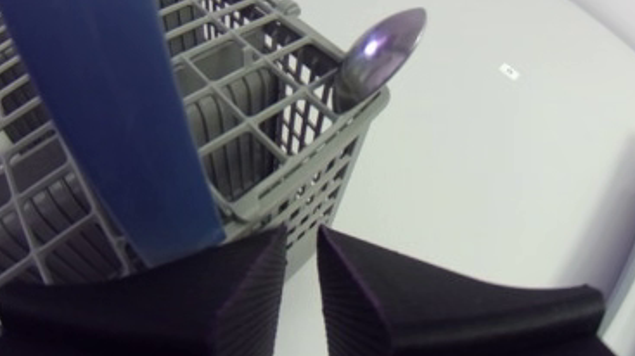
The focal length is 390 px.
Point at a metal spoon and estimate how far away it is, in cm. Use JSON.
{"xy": [386, 47], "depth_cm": 13.0}
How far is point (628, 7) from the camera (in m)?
0.385
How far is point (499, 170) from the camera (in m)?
0.251
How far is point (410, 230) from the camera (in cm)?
21.9
